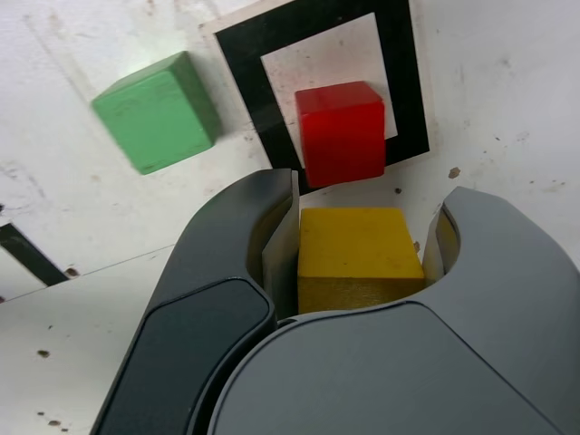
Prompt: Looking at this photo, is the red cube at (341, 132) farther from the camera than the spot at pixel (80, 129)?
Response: No

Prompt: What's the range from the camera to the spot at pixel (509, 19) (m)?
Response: 0.184

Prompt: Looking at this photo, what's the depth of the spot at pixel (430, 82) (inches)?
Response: 7.8

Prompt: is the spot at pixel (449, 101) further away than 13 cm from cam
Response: Yes

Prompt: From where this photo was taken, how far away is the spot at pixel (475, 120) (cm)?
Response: 21.5

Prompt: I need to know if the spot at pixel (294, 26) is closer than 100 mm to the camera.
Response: No

